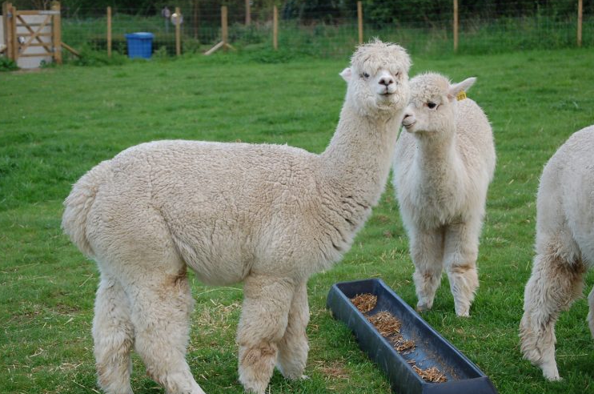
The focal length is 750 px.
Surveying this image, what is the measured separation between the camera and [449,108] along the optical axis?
18.0 feet

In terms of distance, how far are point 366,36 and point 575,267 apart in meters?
15.9

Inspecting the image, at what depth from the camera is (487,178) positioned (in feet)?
20.1

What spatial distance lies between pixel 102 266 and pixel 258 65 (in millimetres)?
15104

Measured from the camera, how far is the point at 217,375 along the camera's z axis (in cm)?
473

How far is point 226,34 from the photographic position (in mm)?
22168

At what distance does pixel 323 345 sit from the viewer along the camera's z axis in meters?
5.24

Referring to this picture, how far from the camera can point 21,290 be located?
6419mm

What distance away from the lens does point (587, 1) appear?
1844cm

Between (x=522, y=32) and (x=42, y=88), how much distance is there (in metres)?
10.9

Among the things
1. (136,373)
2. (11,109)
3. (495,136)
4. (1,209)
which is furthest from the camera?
(11,109)

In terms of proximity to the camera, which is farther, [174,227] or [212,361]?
[212,361]

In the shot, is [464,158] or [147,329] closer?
[147,329]

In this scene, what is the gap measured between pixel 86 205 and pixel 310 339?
197 cm

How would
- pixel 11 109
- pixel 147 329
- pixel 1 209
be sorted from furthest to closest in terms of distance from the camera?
pixel 11 109
pixel 1 209
pixel 147 329

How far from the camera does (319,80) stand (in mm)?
15398

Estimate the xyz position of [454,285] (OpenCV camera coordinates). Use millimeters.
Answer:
(1204, 677, 5739)

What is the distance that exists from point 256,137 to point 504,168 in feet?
12.1

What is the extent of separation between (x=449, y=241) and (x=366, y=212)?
1673mm

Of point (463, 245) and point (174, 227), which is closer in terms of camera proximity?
point (174, 227)

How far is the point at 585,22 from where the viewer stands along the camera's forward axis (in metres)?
16.9

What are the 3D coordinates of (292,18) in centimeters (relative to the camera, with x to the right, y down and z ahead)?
(-14, -587, 2470)

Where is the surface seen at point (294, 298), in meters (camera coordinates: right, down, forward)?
(-0.02, 0.60, 4.45)
